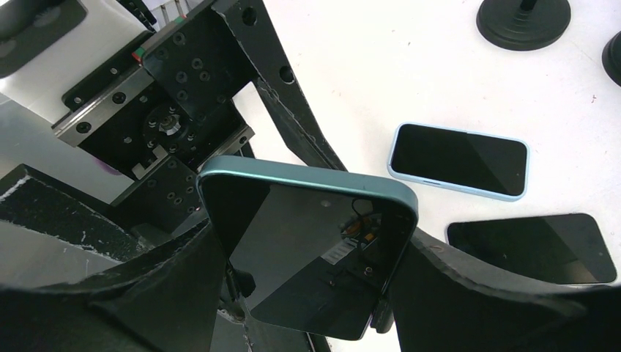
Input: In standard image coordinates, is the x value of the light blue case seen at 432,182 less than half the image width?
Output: no
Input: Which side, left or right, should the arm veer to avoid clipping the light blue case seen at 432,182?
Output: left
